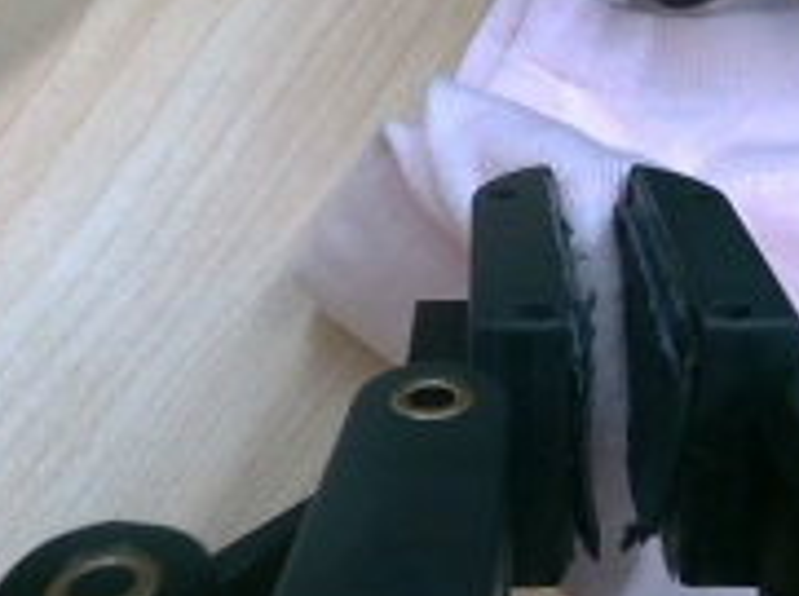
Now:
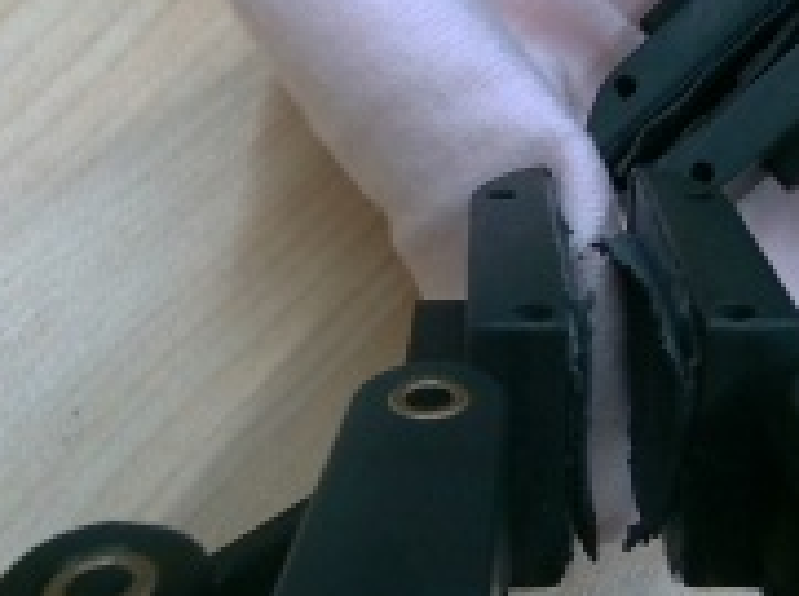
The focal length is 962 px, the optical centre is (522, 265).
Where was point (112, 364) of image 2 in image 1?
[274, 421]
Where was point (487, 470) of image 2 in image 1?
on the gripper
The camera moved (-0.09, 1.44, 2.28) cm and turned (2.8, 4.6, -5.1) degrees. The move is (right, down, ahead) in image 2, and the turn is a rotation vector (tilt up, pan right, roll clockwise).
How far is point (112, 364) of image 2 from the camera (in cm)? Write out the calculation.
Match in image 1: (274, 421)
Lens distortion: small
Corrected for the turn = (274, 421) rotated by (-2.8, -4.6, 5.1) degrees = (172, 447)
Disparity in y = 447 - 364 = 83 px
Pixels from centre = 447 - 265 = 182 px
Depth = (focal length · move down - pixels from centre · move ahead) / disparity = (962 · 1.44 - 182 · 2.28) / 83 = (1385.28 - 414.96) / 83 = 970.32 / 83 = 11.7 cm
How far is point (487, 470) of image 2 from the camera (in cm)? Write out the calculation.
Match in image 1: it moves with the camera, so can't triangulate
Estimated depth ≈ 6.5 cm
